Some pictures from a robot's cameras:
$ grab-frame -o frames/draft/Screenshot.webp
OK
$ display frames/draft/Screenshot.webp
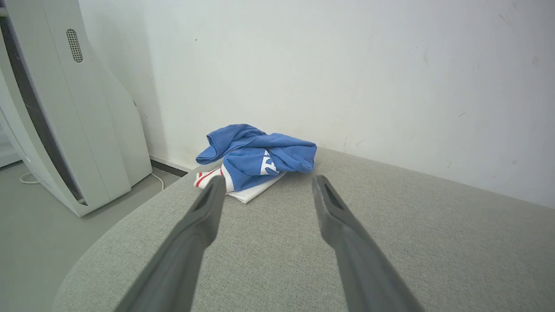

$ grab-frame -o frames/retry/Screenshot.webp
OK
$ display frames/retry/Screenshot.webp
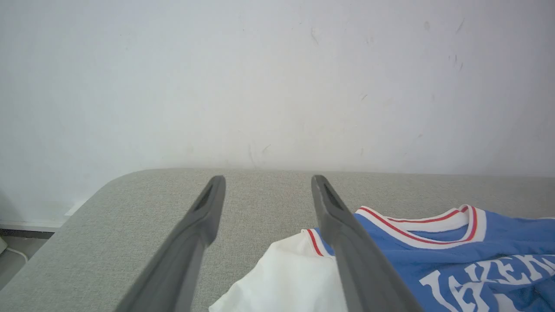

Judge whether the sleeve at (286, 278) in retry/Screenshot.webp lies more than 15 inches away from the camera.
no

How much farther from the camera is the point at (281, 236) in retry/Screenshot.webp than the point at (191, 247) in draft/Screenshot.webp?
8 inches

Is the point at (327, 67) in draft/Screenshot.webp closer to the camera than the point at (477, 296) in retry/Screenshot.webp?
no

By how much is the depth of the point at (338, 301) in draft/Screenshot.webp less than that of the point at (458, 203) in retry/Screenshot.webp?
5 inches

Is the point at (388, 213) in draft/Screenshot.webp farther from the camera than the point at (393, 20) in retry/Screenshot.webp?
no

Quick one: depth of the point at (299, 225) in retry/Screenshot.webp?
approx. 11 inches

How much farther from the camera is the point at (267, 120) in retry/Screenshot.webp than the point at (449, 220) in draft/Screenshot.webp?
7 inches

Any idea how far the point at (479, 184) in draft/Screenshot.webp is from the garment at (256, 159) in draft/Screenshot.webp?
approx. 23 inches

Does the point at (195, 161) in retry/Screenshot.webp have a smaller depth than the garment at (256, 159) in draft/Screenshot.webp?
no

